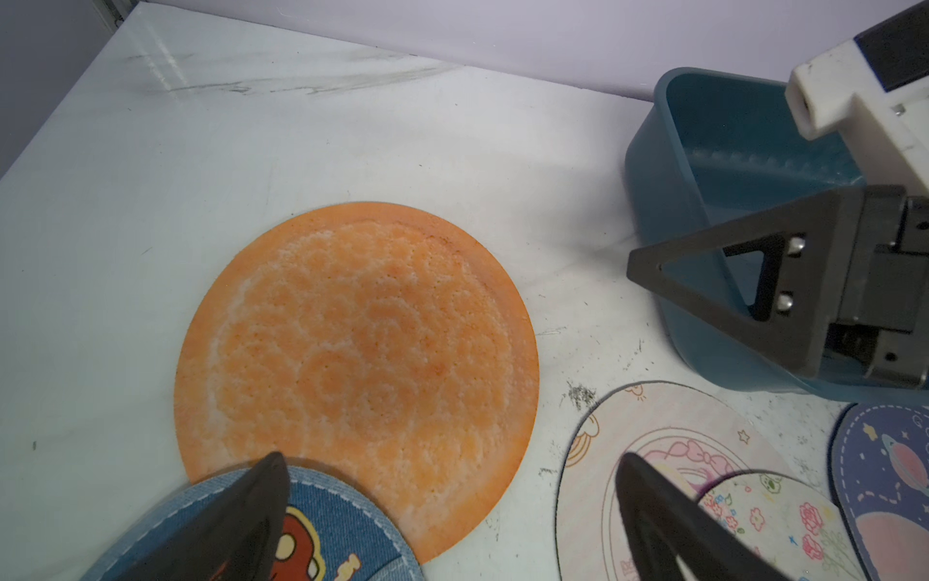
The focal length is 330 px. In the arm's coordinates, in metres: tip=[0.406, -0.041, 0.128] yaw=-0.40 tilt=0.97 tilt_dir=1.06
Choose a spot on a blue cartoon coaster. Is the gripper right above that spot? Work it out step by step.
Blue cartoon coaster: pixel (325, 533)
Going straight down, the gripper lands at: (432, 473)
Gap right in the picture ≈ -0.052 m
Gap up in the picture ≈ -0.025 m
Picture right, in the arm's axes = (cos(yaw), sin(yaw)) = (cos(-0.40), sin(-0.40)) = (0.921, -0.389)
Picture up, in the arm's axes = (-sin(yaw), cos(yaw)) = (0.389, 0.921)
Move = gap right × picture right + gap up × picture up = -0.052 × (0.921, -0.389) + (-0.025) × (0.389, 0.921) = (-0.058, -0.003) m
New position = tip + move = (0.406, -0.041) + (-0.058, -0.003) = (0.348, -0.044) m
Length of the move = √((-0.058)² + (-0.003)²) = 0.058 m
Lined up (within 0.02 m)? 0.058 ≥ 0.02, so no
